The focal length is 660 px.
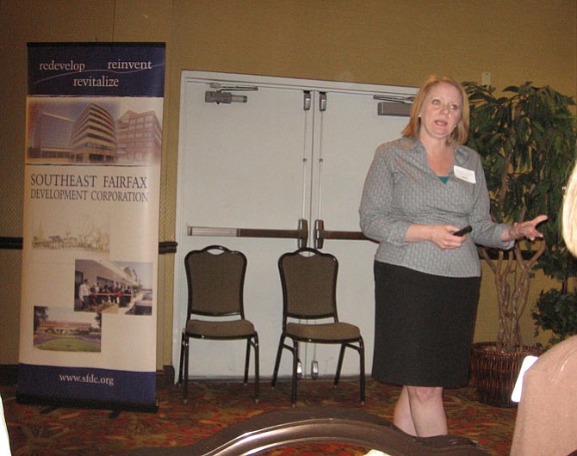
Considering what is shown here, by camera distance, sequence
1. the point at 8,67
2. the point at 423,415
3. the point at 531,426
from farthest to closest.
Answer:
1. the point at 8,67
2. the point at 423,415
3. the point at 531,426

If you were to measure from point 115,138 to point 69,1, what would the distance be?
1.51 m

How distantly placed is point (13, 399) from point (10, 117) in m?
2.02

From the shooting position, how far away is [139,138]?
158 inches

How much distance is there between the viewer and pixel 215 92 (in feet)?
16.7

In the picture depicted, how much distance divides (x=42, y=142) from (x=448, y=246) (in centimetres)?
283

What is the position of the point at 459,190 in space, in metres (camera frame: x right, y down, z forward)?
(0.62, -0.14, 2.38)

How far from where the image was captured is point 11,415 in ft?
13.2

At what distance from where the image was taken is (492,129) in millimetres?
4559

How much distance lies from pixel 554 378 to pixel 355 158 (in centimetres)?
463

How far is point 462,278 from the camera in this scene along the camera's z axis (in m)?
2.36

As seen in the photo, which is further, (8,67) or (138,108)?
(8,67)

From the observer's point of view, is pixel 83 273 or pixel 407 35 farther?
pixel 407 35

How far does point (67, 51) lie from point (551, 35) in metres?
4.04

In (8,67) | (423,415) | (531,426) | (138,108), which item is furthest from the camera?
(8,67)

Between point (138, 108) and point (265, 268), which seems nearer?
point (138, 108)

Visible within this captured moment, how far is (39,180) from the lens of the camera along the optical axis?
4.06 m

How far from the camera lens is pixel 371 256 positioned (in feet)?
17.8

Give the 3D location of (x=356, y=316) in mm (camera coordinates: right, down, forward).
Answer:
(565, 729, 5422)

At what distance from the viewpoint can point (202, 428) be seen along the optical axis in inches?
155

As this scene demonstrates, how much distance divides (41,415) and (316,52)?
131 inches

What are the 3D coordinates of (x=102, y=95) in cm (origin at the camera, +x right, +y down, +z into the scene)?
(-115, -81, 404)

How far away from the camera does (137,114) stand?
4020mm
